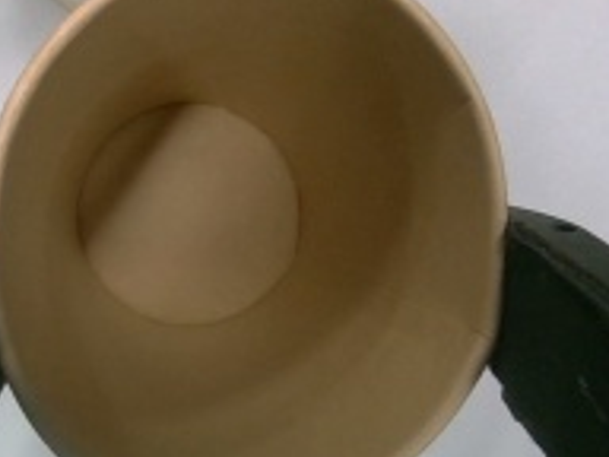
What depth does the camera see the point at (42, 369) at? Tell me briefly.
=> The depth of the point at (42, 369) is 7.9 centimeters.
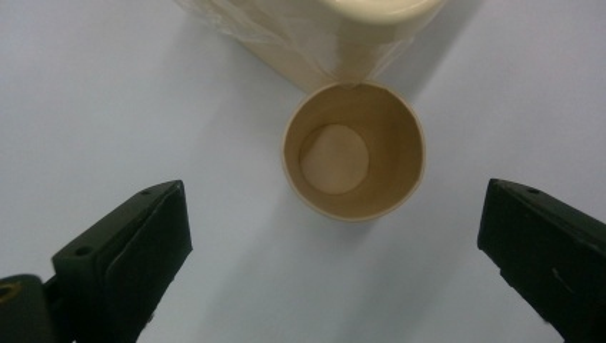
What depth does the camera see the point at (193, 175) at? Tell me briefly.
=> The depth of the point at (193, 175) is 22.8 centimeters.
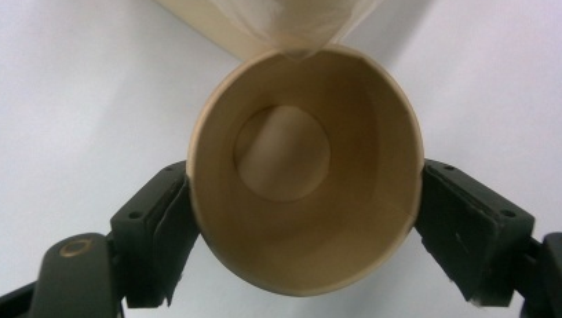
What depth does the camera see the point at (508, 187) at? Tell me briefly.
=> The depth of the point at (508, 187) is 18.2 centimeters.
